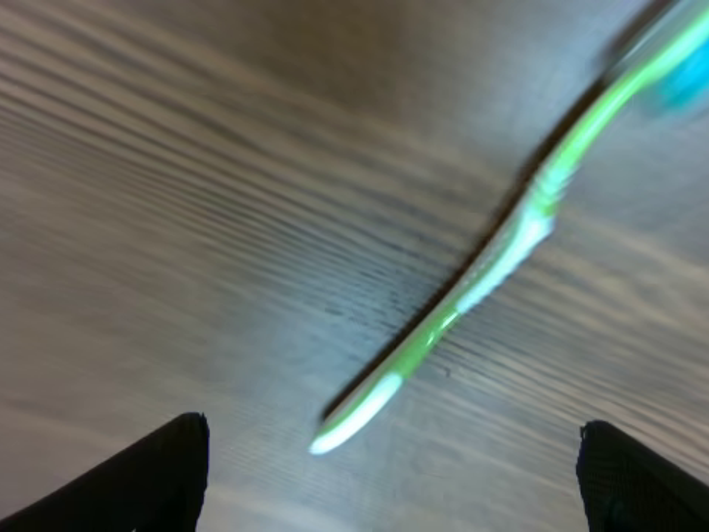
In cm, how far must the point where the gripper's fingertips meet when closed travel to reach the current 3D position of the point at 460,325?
6.0

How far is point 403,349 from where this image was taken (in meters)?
0.15

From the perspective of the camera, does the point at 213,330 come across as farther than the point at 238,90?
Yes

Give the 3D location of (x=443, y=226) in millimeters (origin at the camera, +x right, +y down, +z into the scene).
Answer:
(25, -11, 134)

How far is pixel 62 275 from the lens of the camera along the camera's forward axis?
0.17 meters

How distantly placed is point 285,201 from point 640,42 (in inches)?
3.82

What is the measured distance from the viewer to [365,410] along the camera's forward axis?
0.541 ft

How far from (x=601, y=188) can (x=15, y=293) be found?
0.19 meters

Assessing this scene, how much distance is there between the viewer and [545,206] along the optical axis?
120 millimetres

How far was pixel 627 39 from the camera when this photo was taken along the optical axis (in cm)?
10.5

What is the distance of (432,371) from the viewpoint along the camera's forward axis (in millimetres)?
156

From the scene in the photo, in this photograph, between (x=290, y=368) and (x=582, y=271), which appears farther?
(x=290, y=368)

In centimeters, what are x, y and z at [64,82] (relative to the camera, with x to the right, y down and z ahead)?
(-7.9, -5.0, 13.8)

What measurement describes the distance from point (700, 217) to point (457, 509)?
13.5cm

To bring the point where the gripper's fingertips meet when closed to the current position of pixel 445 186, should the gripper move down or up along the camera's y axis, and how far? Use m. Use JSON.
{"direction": "up", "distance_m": 0.055}

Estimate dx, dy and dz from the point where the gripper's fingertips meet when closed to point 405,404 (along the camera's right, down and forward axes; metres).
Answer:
(0.010, 0.014, 0.069)

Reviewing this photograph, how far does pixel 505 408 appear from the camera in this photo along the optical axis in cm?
15.7

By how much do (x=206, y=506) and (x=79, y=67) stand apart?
0.565 feet

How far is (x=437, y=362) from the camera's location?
154 millimetres

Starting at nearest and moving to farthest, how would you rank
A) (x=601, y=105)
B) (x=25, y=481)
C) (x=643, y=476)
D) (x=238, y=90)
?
(x=643, y=476) → (x=601, y=105) → (x=238, y=90) → (x=25, y=481)

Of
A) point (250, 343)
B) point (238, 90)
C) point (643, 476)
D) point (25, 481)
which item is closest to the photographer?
point (643, 476)

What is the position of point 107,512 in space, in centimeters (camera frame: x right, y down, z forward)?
(-3.3, 3.3, 6.6)

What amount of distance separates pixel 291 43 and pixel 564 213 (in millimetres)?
84

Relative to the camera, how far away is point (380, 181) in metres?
0.13

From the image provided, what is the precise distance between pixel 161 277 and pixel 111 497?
101 mm

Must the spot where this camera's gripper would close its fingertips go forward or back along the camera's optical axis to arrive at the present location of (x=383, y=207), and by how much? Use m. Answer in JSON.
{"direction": "forward", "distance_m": 0.040}
